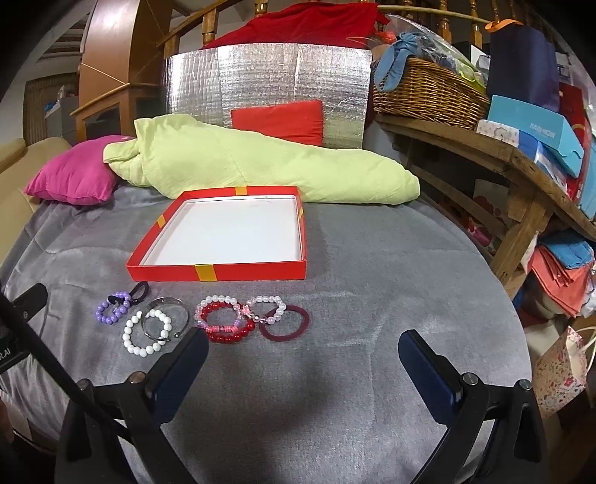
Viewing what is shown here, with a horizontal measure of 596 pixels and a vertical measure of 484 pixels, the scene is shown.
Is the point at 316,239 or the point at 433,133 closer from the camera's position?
the point at 316,239

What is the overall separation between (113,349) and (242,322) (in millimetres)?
170

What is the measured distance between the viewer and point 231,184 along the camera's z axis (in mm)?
487

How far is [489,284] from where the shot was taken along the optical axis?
0.320 m

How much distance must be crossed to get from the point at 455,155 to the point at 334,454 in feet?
3.612

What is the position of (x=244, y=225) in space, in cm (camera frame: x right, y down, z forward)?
(-10.3, -6.6, 39.4)

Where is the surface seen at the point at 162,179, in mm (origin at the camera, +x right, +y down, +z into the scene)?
(-339, -202, 456)

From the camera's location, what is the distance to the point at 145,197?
1.688 ft

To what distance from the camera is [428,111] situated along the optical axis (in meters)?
0.520

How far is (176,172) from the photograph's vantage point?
456mm

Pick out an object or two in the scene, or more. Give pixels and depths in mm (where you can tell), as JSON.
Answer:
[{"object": "purple bead bracelet", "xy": [112, 311]}, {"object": "pink pillow", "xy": [71, 175]}, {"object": "black hair tie", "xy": [140, 289]}, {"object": "green blanket", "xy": [261, 168], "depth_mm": 480}, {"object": "dark red ring-shaped band", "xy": [285, 322]}, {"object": "red box", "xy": [220, 272], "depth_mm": 277}]

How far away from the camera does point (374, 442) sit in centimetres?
14.7

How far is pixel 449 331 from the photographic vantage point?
0.238m

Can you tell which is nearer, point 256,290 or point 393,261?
point 256,290

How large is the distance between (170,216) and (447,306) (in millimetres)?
514

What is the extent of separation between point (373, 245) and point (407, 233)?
0.339ft

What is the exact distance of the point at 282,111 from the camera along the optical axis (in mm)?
843

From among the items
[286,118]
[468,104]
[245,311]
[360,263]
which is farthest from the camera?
[286,118]
